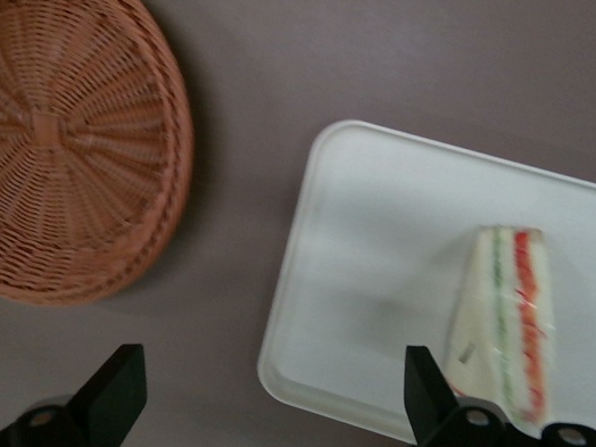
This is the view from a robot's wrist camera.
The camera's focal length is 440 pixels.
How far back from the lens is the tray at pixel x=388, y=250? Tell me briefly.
I'd estimate 37.2 centimeters.
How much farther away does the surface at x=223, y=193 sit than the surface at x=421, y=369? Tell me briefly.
I'd say 26.0 centimeters.
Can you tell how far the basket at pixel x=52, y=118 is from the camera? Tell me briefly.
About 38.4 centimeters from the camera.
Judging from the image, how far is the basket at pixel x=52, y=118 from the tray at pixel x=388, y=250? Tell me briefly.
Looks like 31.1 centimeters.
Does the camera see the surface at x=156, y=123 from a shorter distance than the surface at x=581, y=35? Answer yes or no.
no
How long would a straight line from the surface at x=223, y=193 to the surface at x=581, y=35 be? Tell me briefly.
approx 30.3 centimeters
